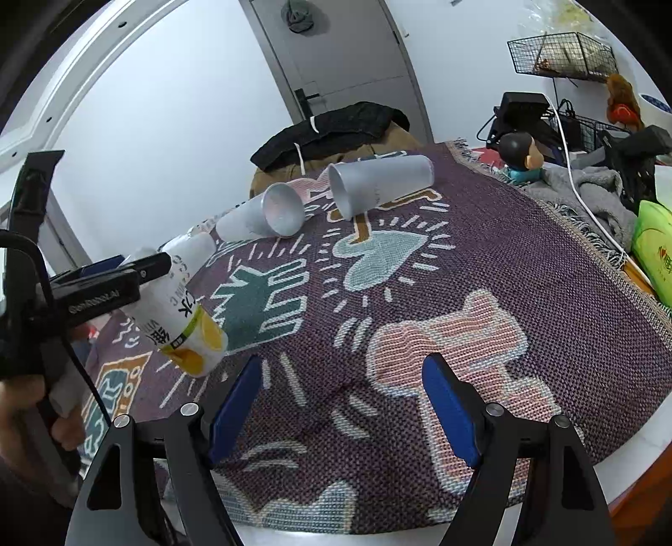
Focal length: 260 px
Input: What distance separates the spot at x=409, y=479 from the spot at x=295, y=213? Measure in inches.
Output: Approximately 14.9 inches.
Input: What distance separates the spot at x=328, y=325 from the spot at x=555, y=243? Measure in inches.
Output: Approximately 9.3 inches.
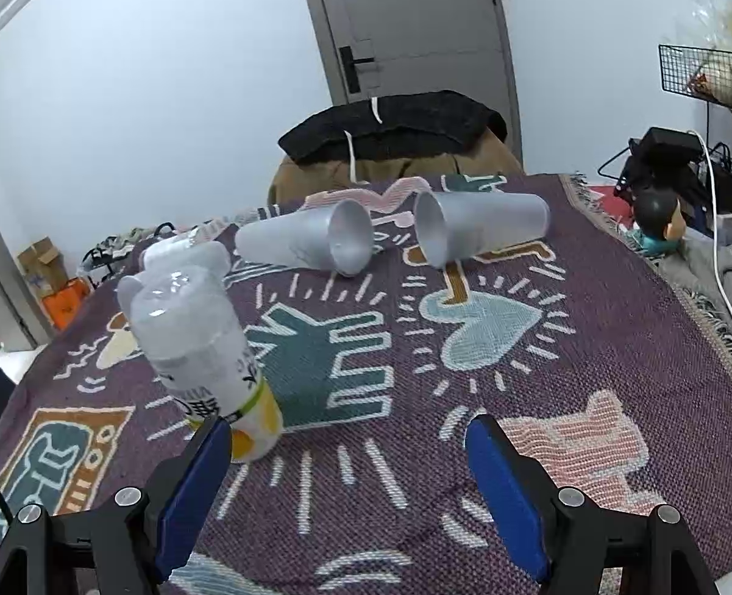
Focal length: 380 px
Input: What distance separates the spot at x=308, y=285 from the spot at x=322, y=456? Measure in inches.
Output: Approximately 9.2 inches.
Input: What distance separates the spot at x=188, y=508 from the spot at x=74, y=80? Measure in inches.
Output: Approximately 95.7 inches.
